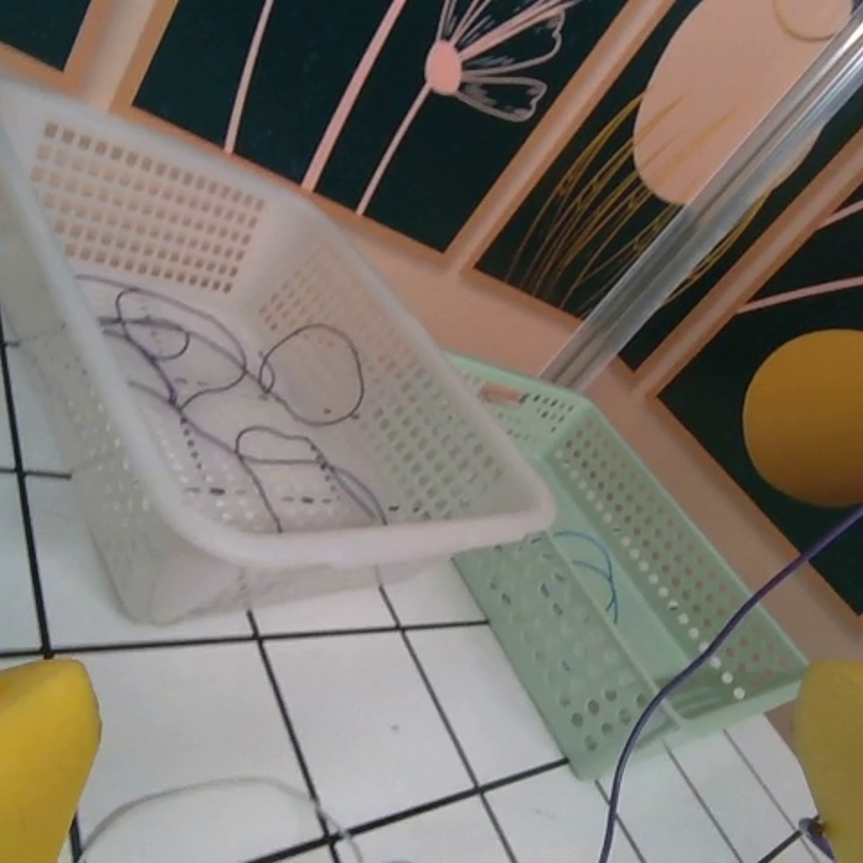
1. Which half of a non-mirrored copy of this photo contains the part of the white basket at (x=272, y=439), left or right?
left
2. Suppose a toy car drives from the white basket at (x=272, y=439) straight to the photo's right side. Does it have to cross the middle of the photo?
yes
